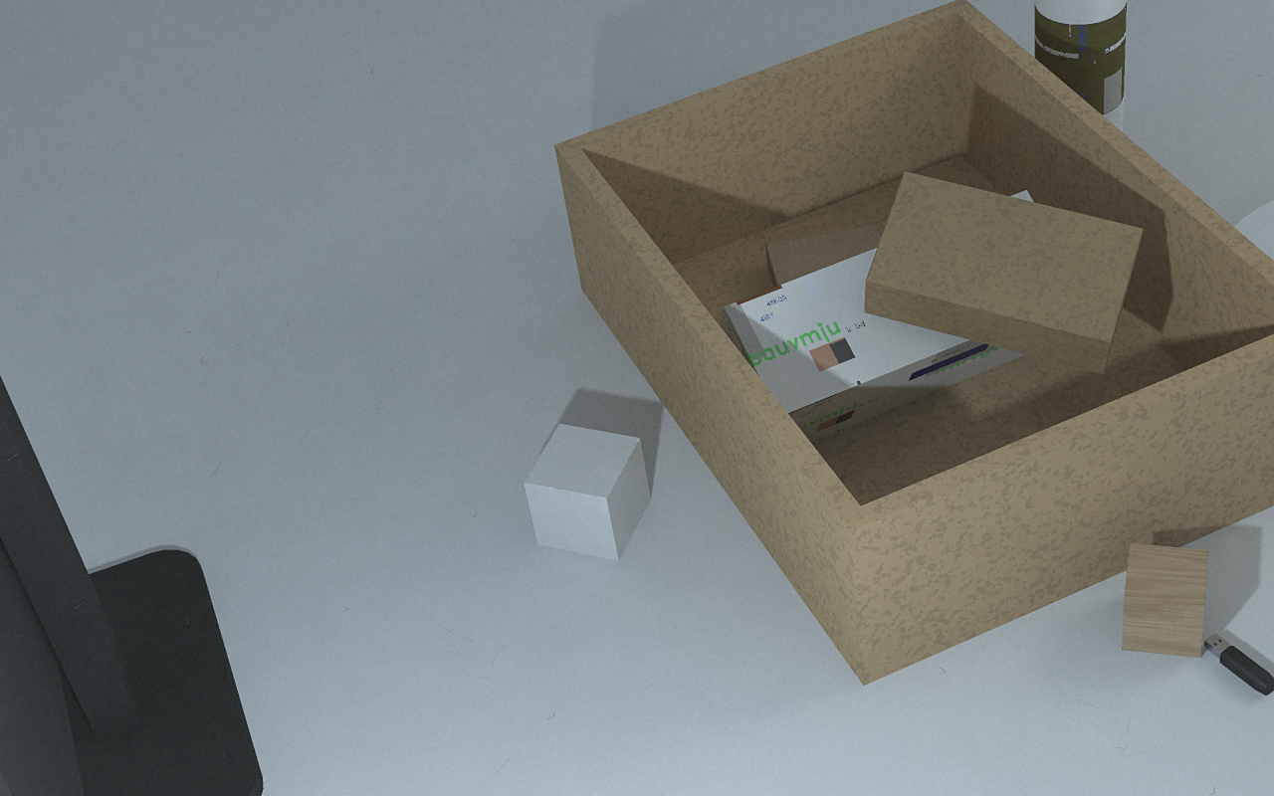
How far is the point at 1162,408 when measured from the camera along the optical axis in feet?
3.58

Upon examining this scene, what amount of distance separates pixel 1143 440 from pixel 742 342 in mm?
239

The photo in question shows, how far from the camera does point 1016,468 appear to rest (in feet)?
3.51

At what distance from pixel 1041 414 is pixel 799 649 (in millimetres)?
229

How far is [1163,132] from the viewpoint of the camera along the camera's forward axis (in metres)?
1.46

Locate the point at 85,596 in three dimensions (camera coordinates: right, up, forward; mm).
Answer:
(-289, -104, 1092)

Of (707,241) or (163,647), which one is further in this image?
(707,241)

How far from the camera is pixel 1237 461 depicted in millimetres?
1145

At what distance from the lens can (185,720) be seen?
1.16 meters

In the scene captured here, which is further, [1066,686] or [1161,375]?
[1161,375]

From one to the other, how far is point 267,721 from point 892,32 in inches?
23.84

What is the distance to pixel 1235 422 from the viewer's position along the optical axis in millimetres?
1124

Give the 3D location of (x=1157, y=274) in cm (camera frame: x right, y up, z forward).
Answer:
(31.5, 7.5, 126.1)

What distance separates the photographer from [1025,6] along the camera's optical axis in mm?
1600

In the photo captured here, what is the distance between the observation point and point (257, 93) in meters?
1.65

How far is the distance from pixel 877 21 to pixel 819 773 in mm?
722

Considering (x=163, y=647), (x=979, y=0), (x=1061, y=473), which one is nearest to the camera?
(x=1061, y=473)
